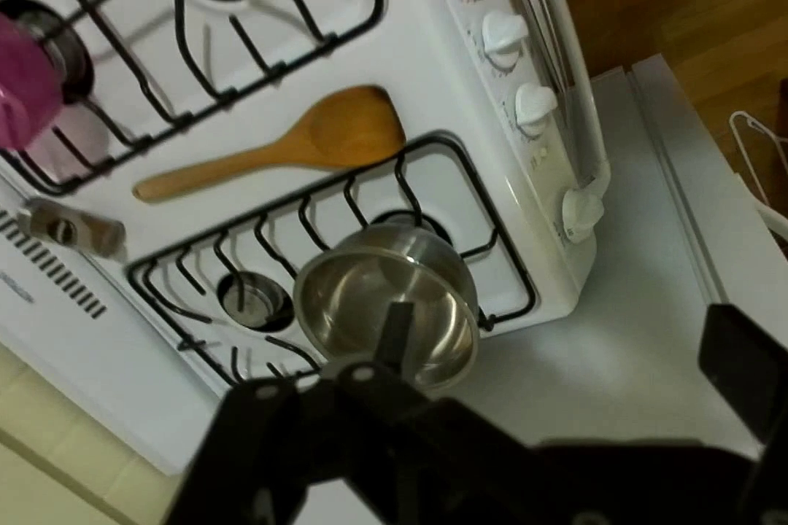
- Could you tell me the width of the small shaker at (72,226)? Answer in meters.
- 0.043 m
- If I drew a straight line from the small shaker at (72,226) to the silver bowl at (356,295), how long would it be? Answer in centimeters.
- 32.6 cm
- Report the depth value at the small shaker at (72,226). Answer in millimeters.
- 582 mm
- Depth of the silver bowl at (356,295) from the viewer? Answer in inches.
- 21.4 in
